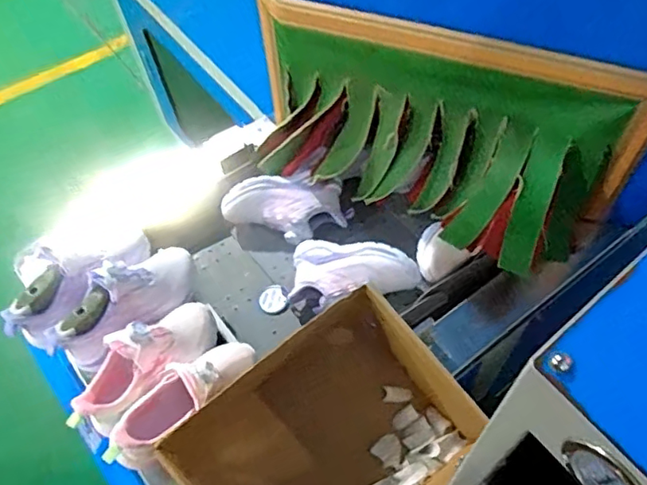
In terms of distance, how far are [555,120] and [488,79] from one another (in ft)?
0.365

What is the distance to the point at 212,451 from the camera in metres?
0.722

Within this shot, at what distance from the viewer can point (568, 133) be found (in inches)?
31.28

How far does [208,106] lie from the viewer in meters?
2.021

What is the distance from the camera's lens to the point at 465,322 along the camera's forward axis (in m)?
0.846

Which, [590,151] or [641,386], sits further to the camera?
[590,151]

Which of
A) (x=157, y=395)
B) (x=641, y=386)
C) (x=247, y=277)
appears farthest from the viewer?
(x=247, y=277)

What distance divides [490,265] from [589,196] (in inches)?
6.87

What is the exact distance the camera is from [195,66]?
1669 mm

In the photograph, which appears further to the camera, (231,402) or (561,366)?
(231,402)

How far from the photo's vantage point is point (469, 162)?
2.852 ft

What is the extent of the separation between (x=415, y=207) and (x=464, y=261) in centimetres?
14.2

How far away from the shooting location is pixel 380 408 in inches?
29.69

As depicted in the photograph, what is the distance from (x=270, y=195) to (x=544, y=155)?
0.443 m

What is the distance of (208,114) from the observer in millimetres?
2042

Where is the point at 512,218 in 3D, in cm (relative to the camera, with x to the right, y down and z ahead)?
(28.6, -3.6, 83.9)

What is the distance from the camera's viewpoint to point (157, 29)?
165.4 centimetres

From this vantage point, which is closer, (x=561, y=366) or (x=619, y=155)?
(x=561, y=366)

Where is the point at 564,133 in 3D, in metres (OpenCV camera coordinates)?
(0.343, -0.154, 0.796)

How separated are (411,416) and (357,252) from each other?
0.875 feet

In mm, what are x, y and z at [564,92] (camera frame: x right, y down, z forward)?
(335, -206, 784)

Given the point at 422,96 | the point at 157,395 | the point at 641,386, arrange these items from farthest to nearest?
the point at 422,96 → the point at 157,395 → the point at 641,386

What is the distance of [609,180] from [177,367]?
0.647m
